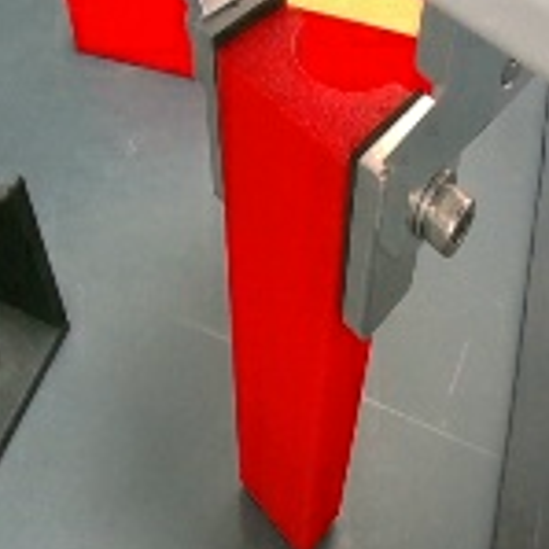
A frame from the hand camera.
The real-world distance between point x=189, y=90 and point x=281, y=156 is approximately 10.0 inches.
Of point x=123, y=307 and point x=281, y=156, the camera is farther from point x=123, y=307.
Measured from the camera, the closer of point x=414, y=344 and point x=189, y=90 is point x=414, y=344.
